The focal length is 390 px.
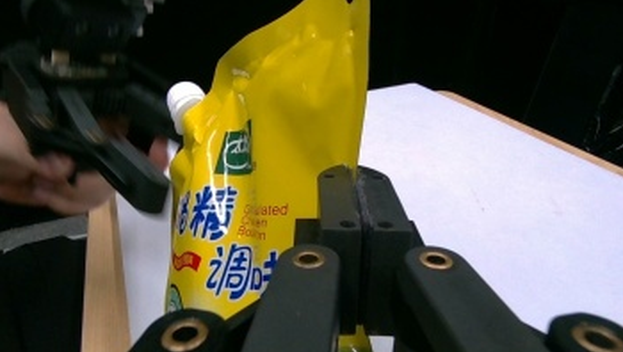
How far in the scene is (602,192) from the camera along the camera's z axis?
0.388 meters

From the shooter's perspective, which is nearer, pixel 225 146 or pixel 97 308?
pixel 225 146

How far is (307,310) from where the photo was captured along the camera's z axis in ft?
0.196

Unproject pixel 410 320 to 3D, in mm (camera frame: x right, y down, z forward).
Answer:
(19, 28, 73)

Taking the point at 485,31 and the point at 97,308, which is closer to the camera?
the point at 97,308

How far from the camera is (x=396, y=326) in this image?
80mm

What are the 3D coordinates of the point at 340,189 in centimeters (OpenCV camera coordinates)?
(0.8, 0.3, 10.1)

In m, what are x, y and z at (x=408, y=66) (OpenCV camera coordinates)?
(0.361, -0.407, 1.440)

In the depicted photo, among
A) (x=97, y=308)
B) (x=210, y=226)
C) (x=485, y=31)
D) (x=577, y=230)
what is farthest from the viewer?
(x=485, y=31)

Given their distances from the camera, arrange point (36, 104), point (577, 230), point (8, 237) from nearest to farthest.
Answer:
point (36, 104)
point (577, 230)
point (8, 237)

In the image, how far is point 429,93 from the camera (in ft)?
2.088

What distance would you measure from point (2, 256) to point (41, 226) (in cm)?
93.9

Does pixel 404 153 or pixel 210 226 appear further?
pixel 404 153

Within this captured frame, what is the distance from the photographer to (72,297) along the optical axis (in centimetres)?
34.8

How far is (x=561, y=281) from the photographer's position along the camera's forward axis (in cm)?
28.7

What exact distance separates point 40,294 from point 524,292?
1.344 feet

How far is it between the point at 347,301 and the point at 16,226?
4.741 feet

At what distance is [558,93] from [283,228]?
149.2cm

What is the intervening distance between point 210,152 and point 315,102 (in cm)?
5.8

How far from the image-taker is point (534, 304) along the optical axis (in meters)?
0.269

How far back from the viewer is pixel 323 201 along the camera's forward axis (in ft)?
0.304

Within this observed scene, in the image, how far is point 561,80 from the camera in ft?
4.257

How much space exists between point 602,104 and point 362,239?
179.0 cm
